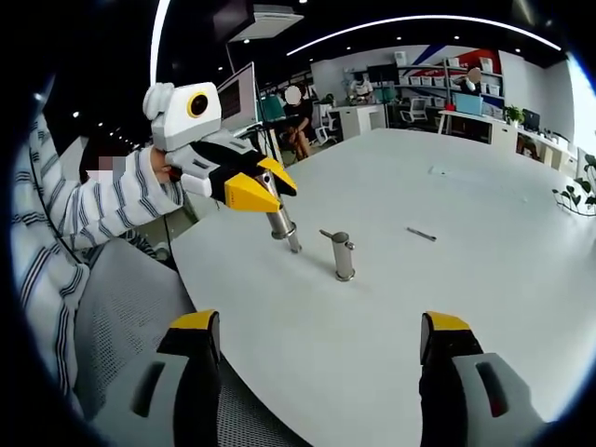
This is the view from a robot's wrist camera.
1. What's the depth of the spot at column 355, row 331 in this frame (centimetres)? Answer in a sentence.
The spot at column 355, row 331 sits 18.5 centimetres from the camera.
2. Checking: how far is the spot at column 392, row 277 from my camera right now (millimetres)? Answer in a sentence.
The distance between the lens and the spot at column 392, row 277 is 228 millimetres.
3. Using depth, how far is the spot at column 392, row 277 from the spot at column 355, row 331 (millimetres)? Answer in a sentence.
Going straight from the spot at column 392, row 277 to the spot at column 355, row 331 covers 84 millimetres.
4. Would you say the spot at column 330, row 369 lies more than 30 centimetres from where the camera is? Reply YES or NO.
NO
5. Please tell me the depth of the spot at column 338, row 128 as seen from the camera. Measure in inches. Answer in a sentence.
The range from the camera to the spot at column 338, row 128 is 134.0 inches.
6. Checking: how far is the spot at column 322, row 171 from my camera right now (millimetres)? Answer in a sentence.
The camera sees the spot at column 322, row 171 at a depth of 562 millimetres.
